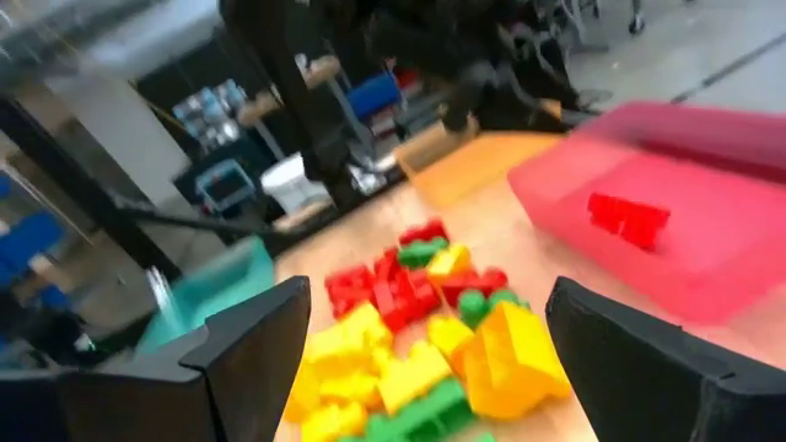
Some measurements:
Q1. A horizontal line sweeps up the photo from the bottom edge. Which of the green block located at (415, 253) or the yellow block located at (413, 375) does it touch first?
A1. The yellow block

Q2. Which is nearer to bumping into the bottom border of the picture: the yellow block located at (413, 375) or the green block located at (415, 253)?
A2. The yellow block

